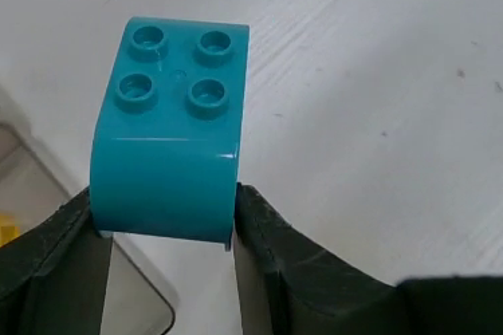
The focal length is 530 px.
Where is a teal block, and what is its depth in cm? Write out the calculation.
Location: (166, 136)
Edges: (97, 122), (239, 134)
Size in pixels = √((239 - 97)² + (134 - 122)²) = 143 px
Actual size ≈ 3.1 cm
Depth = focal length × actual size / size in pixels = 530 × 3.1 / 143 = 11.5 cm
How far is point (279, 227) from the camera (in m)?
0.107
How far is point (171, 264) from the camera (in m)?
0.352
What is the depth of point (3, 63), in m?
0.378
